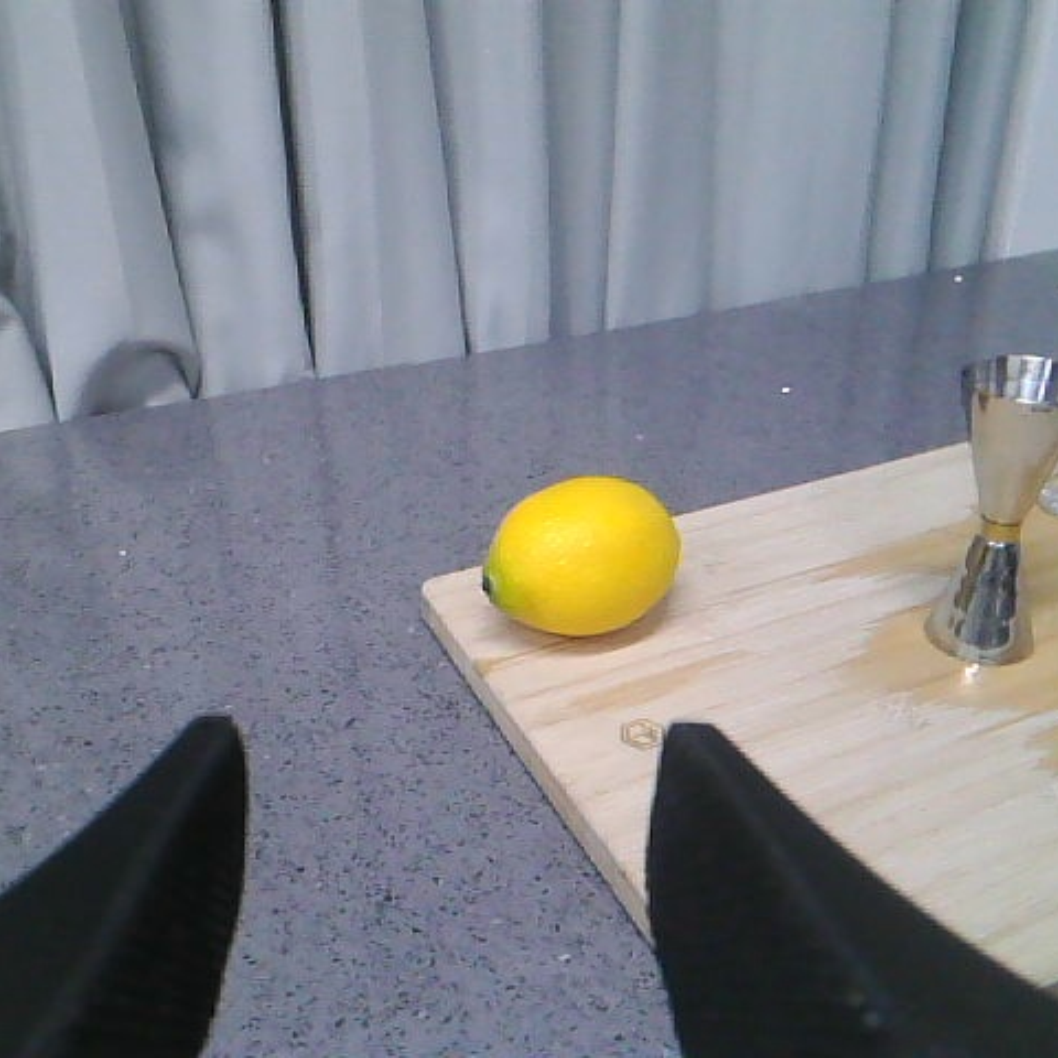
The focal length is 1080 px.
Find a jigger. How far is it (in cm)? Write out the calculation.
Pixel: (1023, 402)
Edge pixels: (959, 655), (1036, 357)
Size in pixels = √((1036 - 959)² + (655 - 357)²) = 308 px
Physical size ≈ 12.2 cm
Distance from the camera = focal length × physical size / size in pixels = 1080 × 12.2 / 308 = 42.8 cm
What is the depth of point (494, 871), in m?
0.375
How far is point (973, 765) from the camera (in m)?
0.389
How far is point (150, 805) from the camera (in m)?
0.092
